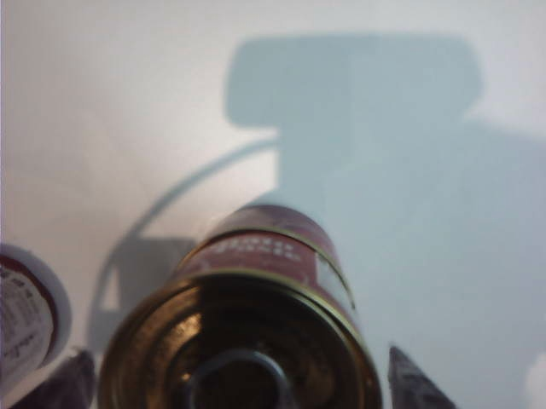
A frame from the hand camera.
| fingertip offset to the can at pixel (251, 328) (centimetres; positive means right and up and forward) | 0, 2, -1 |
